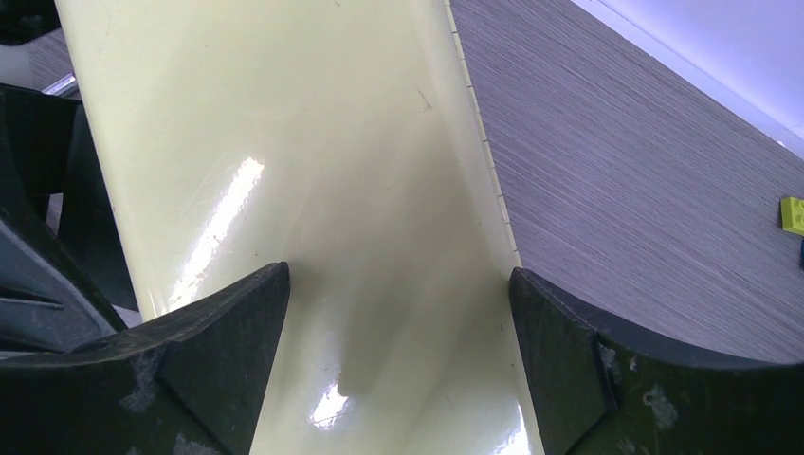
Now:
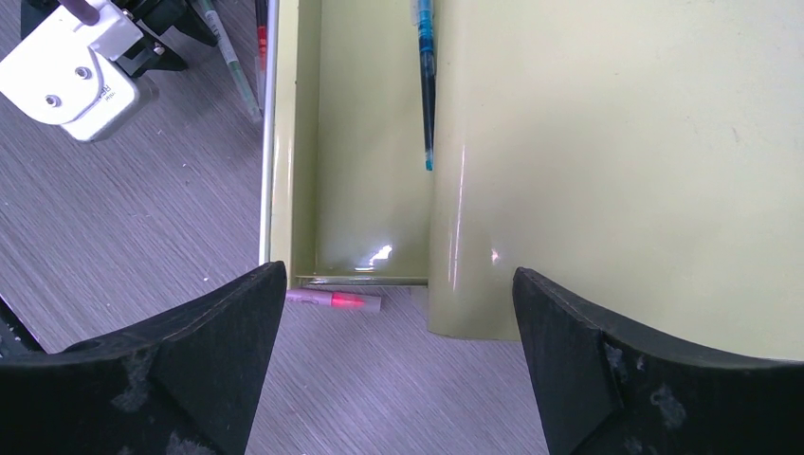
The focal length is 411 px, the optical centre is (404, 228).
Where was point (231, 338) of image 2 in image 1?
on the gripper
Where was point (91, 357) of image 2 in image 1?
on the gripper
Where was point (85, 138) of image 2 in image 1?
out of view
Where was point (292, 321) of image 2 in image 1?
out of view
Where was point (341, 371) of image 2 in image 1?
out of view
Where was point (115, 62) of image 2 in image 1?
out of view
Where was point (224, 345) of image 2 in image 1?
on the gripper
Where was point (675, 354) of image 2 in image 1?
on the gripper
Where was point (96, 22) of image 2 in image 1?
out of view
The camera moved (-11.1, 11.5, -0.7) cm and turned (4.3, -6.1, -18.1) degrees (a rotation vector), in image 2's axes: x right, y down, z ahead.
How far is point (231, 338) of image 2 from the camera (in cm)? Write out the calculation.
Same point in image 1: it moves with the camera, so can't triangulate
Estimated depth ≈ 10.6 cm
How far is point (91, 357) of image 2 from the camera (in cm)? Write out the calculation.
Same point in image 1: it moves with the camera, so can't triangulate
Estimated depth ≈ 6.5 cm
